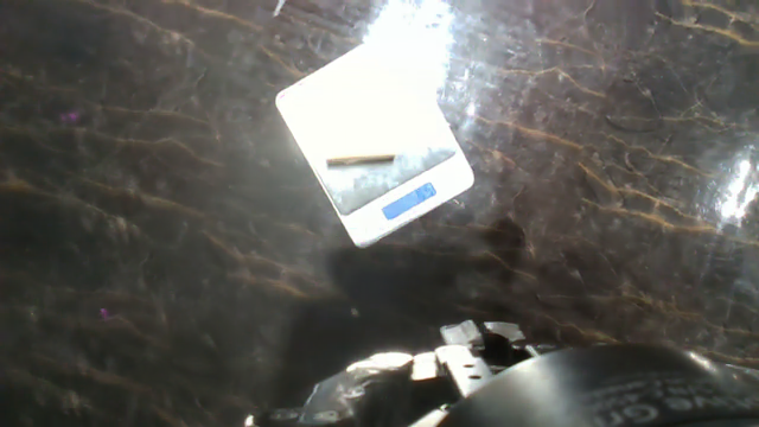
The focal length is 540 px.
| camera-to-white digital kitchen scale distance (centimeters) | 41 |
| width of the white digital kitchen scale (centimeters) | 11 |
